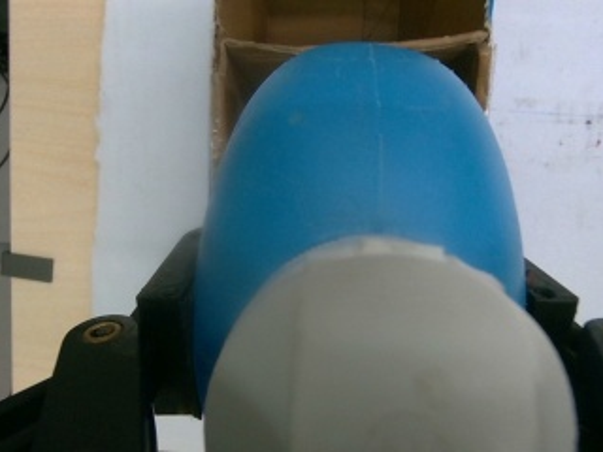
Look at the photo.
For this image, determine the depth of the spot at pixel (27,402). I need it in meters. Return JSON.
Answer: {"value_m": 0.072}
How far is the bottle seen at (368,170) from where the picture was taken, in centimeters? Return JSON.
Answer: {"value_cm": 7.5}
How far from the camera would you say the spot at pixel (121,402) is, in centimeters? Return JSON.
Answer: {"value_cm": 6.1}
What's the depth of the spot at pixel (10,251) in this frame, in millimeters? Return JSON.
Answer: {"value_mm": 352}
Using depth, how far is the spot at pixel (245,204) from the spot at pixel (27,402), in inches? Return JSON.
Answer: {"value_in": 2.1}
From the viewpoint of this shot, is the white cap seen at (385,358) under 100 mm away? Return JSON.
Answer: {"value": true}
